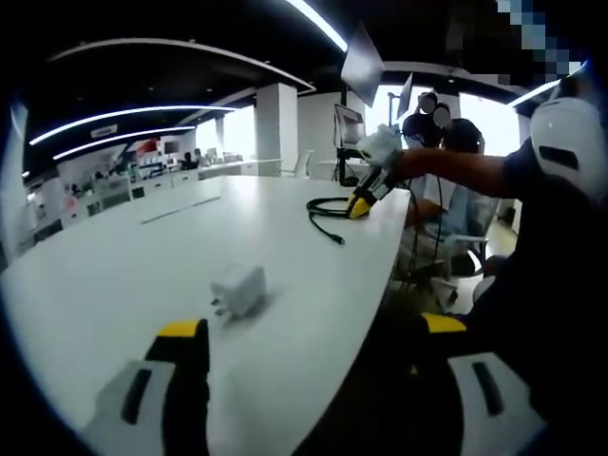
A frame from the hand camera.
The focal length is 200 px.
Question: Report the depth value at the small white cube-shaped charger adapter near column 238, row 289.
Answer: 16 centimeters

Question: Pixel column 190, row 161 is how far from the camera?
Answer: 284 centimeters

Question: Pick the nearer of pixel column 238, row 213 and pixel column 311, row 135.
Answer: pixel column 238, row 213

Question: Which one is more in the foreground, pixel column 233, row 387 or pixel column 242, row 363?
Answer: pixel column 233, row 387

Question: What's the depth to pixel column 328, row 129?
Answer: 473 centimeters

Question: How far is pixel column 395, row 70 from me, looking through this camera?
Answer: 315 centimeters

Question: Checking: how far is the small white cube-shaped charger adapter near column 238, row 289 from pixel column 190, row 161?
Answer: 351 centimeters

